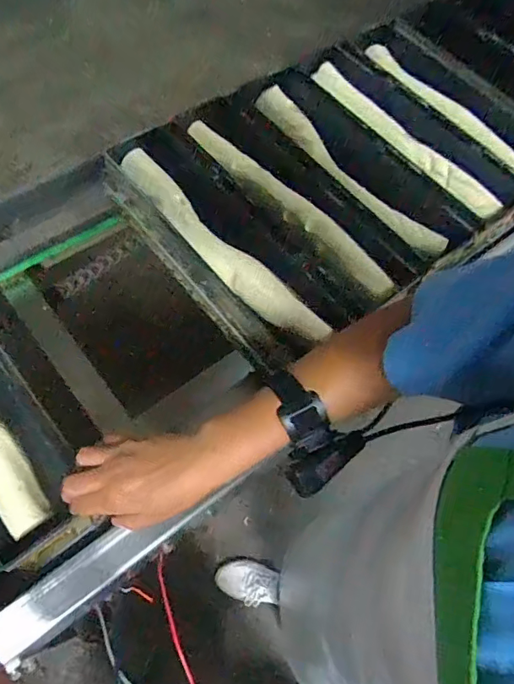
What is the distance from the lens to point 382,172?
674mm

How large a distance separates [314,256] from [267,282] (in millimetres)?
70

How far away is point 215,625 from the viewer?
1.156 m

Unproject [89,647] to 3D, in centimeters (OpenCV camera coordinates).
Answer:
(-42.6, 77.4, 112.7)

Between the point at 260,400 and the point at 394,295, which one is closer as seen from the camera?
the point at 260,400

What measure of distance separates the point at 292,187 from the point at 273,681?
1128 mm

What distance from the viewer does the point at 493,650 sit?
0.212 m

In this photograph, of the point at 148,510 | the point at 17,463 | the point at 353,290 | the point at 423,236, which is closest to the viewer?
the point at 148,510

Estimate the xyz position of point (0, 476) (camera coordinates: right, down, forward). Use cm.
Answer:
(-24.6, 12.9, 43.0)

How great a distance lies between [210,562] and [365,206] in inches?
39.28

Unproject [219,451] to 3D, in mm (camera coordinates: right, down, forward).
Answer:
(-30, 88, 374)

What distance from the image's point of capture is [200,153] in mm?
649

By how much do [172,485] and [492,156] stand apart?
639 millimetres

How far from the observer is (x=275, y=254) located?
0.602m

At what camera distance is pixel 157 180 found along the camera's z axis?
63.0 cm

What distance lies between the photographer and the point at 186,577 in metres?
1.188

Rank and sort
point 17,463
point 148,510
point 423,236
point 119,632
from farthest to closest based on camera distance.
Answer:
point 119,632 → point 423,236 → point 17,463 → point 148,510

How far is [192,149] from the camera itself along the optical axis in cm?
65.1

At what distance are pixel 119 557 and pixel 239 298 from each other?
31.8 centimetres

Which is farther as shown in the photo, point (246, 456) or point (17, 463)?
point (17, 463)

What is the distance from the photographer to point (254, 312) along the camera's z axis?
0.573 m

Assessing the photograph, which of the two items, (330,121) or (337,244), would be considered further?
(330,121)

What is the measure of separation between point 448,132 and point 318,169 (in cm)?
20.0
